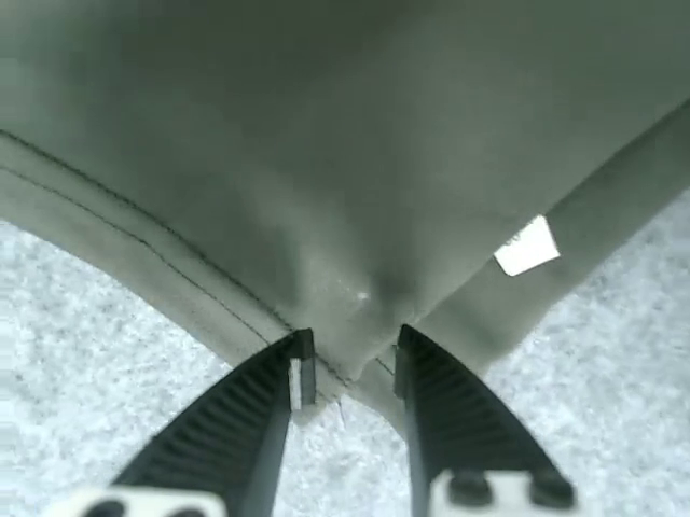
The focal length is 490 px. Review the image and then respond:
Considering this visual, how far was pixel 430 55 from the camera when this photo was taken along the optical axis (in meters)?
0.114

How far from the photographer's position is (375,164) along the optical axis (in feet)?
0.410

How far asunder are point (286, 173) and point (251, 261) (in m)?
0.026

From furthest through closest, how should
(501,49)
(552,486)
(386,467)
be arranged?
(386,467)
(501,49)
(552,486)

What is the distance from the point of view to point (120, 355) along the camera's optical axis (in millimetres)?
146

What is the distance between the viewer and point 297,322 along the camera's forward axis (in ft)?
0.448

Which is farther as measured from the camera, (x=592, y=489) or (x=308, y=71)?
(x=592, y=489)

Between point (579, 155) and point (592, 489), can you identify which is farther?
point (592, 489)

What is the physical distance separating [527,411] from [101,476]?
142 mm

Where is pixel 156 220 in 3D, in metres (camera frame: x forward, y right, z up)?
(0.129, -0.047, 0.009)

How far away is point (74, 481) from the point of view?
0.553 feet

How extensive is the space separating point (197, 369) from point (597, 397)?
12.0 centimetres

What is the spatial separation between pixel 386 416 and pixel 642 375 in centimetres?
7.6

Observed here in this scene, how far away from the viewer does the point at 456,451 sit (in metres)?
0.085

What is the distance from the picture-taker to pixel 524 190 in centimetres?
12.4

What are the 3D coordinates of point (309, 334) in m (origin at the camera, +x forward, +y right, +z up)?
(0.128, -0.006, -0.021)

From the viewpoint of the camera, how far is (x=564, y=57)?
0.113 meters
